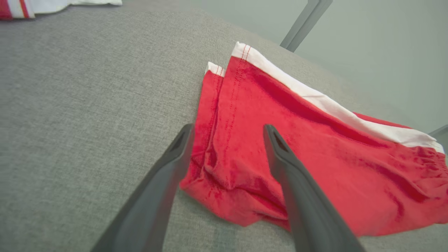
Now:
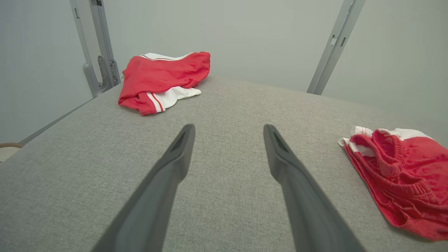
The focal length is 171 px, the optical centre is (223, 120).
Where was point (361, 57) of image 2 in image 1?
[346, 19]
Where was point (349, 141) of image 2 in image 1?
moved
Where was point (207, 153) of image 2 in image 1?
[91, 109]
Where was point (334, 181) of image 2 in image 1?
hidden
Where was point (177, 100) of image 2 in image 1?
[70, 5]
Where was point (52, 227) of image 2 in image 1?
out of view
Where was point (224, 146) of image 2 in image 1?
[131, 100]
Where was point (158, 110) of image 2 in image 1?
[17, 14]
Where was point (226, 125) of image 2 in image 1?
[147, 64]
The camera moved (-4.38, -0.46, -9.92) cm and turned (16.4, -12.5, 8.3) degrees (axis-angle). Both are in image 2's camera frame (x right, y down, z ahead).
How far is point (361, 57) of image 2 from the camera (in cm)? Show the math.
In image 1: (346, 19)
Lens distortion: too large to triangulate
Depth ≈ 62.6 cm
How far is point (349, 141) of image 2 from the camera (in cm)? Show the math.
In image 1: it moved, so can't triangulate
Depth ≈ 26.5 cm
